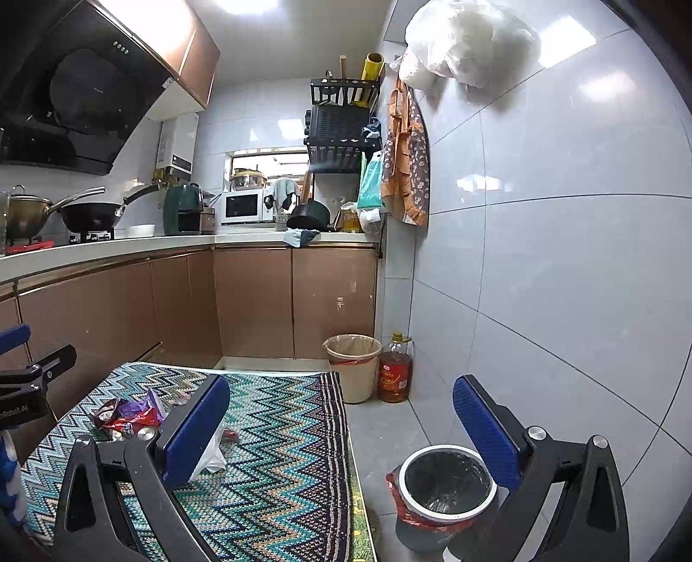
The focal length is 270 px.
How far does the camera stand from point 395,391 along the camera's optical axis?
4.106ft

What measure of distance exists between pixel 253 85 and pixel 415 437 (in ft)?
8.770

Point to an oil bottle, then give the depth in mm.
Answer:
[396,368], 1224 mm

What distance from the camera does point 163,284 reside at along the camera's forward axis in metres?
0.861

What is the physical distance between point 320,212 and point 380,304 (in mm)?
602

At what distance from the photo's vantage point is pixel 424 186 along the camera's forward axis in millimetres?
1001

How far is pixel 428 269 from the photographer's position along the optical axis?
1069mm

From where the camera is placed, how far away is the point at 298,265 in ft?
4.585

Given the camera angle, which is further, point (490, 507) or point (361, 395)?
point (361, 395)

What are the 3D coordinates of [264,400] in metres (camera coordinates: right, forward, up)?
(-0.155, 0.494, -0.198)

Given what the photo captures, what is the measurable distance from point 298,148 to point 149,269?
1524 millimetres

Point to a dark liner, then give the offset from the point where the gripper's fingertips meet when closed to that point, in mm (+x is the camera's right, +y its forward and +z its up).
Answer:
[446, 484], offset (299, 463, -493)

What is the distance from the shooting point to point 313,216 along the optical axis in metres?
1.395

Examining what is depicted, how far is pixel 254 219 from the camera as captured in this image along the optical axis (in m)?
1.819

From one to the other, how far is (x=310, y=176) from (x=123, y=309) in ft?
5.151

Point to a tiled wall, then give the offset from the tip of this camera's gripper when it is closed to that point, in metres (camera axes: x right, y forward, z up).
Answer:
(541, 281), offset (0.406, 0.304, 0.077)

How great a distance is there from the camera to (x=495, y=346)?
1.955 ft

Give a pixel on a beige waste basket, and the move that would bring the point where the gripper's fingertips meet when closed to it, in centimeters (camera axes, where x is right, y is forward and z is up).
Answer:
(353, 363), offset (4.8, 104.3, -24.3)

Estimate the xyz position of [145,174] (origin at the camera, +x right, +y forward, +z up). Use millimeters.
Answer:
(-1284, 1240, 834)

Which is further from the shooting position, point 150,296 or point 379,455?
point 379,455

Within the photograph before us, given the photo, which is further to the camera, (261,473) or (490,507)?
(490,507)
